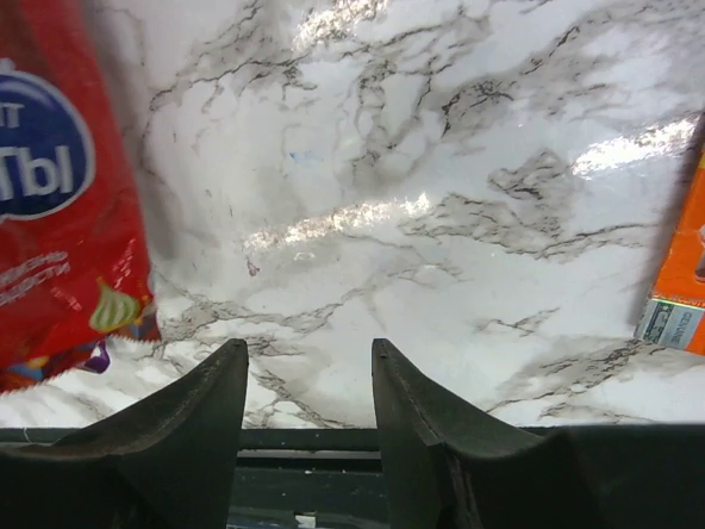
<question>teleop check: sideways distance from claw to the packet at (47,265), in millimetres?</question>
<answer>left by 103 mm</answer>
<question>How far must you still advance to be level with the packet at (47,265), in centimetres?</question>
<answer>4.4 cm</answer>
